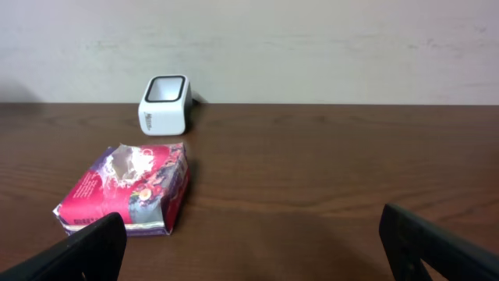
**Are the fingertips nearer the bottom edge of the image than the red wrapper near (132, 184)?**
Yes

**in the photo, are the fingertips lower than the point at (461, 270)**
No

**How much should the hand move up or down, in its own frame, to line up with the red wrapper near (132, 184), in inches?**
3.7 inches down

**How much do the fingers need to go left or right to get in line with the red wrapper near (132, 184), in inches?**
5.1 inches left

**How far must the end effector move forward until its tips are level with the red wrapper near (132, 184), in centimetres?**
Approximately 16.5 centimetres

